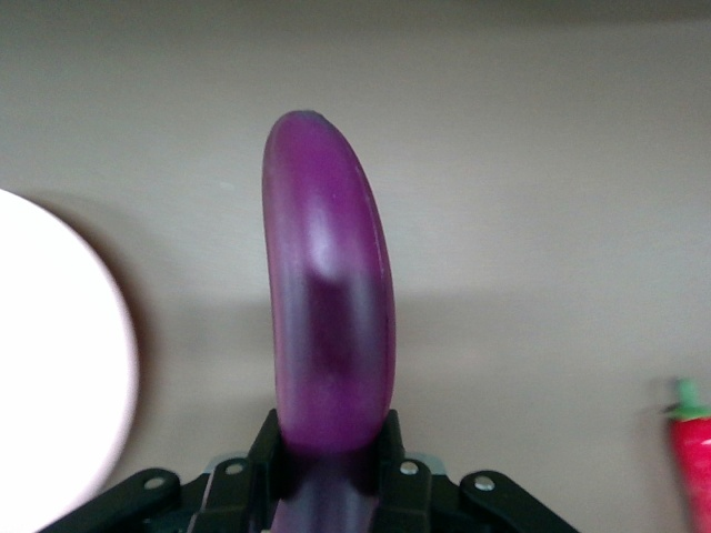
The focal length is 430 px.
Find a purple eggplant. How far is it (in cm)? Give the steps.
Position in the image: (327, 254)
Opposite edges: (274, 323), (394, 319)
Span in the image = √((394 - 274)² + (323 - 319)²) = 120 px
Physical span ≈ 3.7 cm
Depth = focal length × physical span / span in the image = 430 × 3.7 / 120 = 13.3 cm
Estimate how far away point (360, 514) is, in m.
0.136
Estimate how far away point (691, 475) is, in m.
0.247
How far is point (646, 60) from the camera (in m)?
0.265
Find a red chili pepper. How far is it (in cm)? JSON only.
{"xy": [690, 428], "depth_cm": 24.6}
